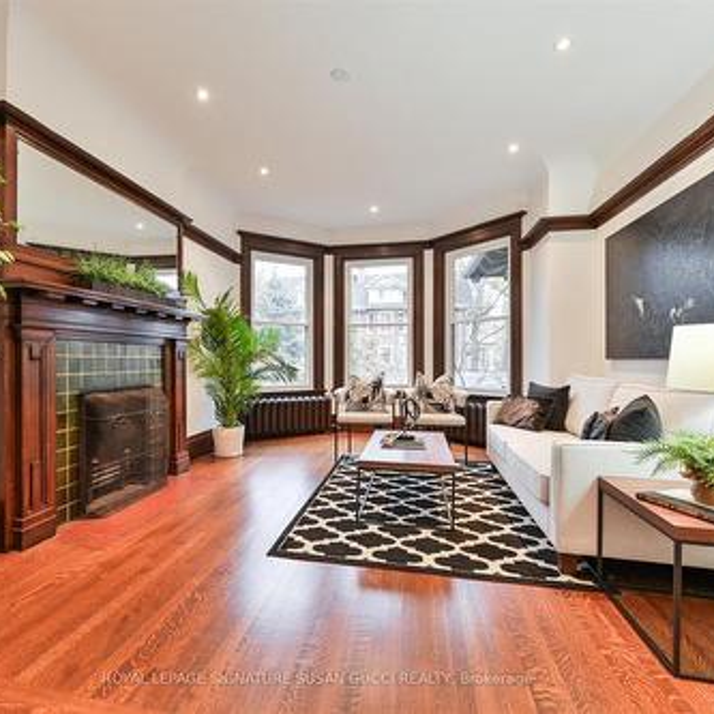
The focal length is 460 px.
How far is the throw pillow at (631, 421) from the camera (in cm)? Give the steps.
Endpoints: (606, 430), (663, 430)
True span ≈ 31.6 cm
Apparent span = 663 - 606 = 57 px
Distance = focal length · true span / apparent span = 460 · 31.6 / 57 = 255.0 cm
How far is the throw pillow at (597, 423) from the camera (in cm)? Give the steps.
Endpoints: (581, 438), (618, 408)
True span ≈ 30.7 cm
Apparent span = √((618 - 581)² + (438 - 408)²) = 48 px
Distance = focal length · true span / apparent span = 460 · 30.7 / 48 = 294.2 cm
